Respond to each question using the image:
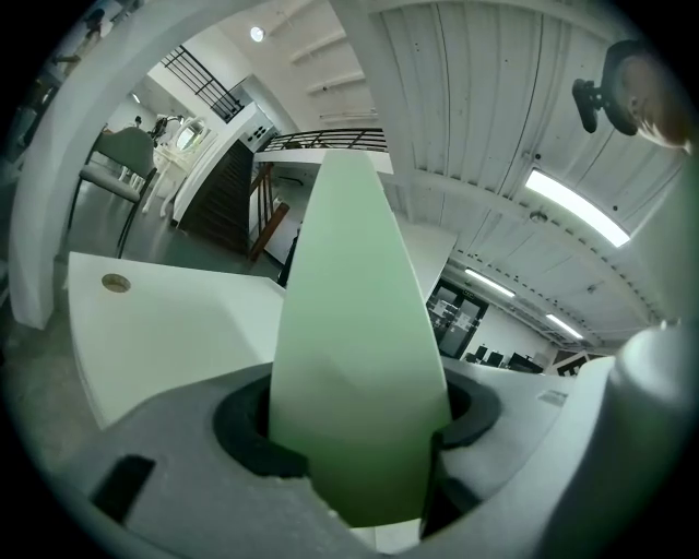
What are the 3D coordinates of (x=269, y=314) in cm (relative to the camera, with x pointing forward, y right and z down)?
(48.1, -26.6, 12.0)

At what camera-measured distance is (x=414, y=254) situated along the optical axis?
304.9 centimetres

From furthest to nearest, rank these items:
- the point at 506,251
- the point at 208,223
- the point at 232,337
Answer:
the point at 506,251, the point at 208,223, the point at 232,337

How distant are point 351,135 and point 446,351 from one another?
6.561 metres

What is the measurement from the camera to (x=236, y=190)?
2.970 metres

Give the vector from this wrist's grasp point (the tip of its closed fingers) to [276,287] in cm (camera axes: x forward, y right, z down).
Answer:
(65.1, -38.2, -0.1)

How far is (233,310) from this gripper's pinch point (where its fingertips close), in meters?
0.413

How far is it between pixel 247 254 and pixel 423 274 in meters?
3.271

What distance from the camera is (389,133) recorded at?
153.7cm

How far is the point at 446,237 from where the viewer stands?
115.44 inches

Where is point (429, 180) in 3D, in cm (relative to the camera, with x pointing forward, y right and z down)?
(197.0, 105.0, -133.3)

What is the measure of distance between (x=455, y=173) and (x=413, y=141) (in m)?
0.686

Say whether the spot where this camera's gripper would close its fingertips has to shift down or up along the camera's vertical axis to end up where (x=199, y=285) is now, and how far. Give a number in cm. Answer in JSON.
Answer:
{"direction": "up", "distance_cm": 3.1}

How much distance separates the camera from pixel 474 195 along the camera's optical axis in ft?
5.561

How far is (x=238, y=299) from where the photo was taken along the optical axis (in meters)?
0.434

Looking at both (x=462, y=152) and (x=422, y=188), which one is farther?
(x=422, y=188)

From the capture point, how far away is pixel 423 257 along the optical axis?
298.5 centimetres

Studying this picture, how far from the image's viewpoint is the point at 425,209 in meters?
2.809

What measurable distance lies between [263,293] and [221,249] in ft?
8.036

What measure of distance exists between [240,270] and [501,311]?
6.907m

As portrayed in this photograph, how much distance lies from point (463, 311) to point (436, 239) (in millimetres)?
3214

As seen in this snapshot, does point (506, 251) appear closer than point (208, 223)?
No

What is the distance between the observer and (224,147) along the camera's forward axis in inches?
62.00

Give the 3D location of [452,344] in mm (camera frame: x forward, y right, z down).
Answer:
(4625, 3184, 2172)

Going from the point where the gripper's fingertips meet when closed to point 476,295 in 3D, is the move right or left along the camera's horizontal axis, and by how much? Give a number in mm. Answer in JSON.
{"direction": "right", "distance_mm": 3750}

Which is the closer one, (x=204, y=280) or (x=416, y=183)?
(x=204, y=280)

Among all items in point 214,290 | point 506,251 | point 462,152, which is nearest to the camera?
point 214,290
